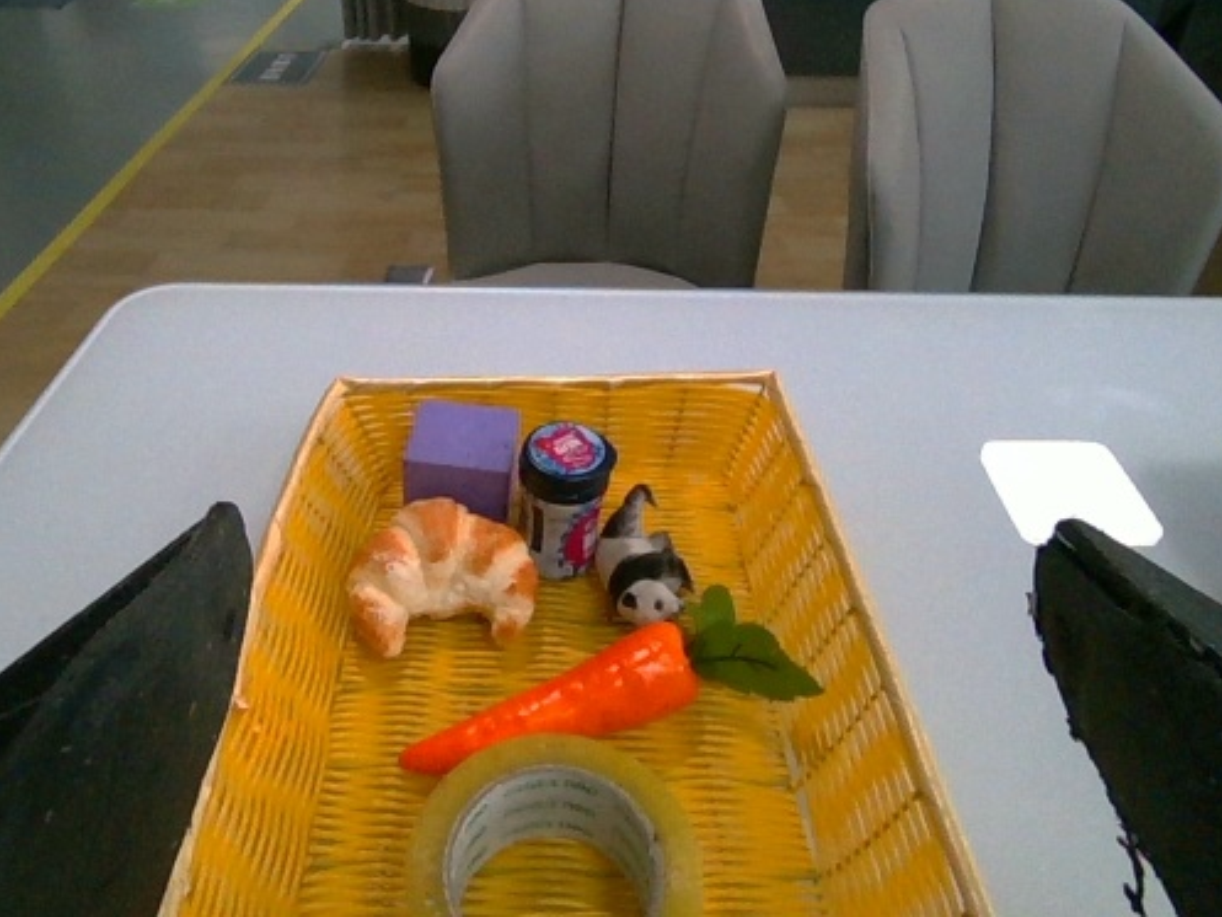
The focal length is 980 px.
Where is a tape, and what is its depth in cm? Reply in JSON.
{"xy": [532, 787], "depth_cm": 39.4}
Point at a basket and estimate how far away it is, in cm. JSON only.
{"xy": [817, 807], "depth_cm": 42.4}
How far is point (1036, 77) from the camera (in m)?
1.055
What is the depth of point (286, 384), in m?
0.729
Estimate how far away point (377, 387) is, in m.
0.603
